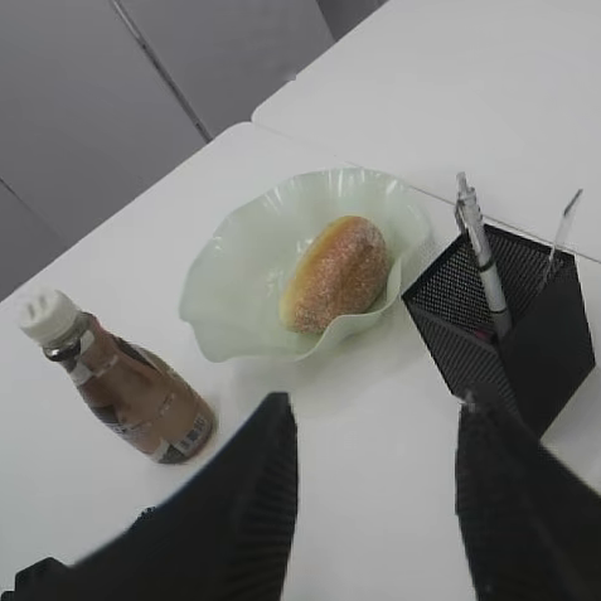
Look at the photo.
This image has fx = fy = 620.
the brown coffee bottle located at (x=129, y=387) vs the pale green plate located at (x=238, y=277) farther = pale green plate
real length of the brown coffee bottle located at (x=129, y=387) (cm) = 16.2
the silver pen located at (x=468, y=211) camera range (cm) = 36.5
